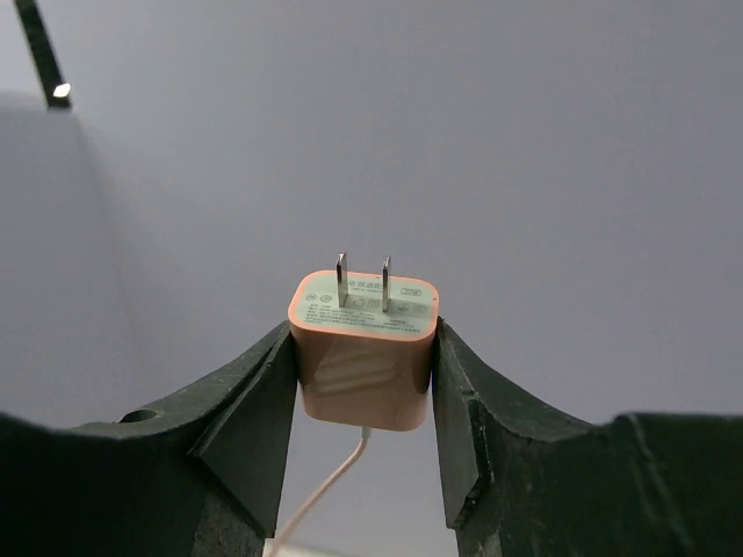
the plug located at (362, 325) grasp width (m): 0.038
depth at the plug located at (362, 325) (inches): 4.8
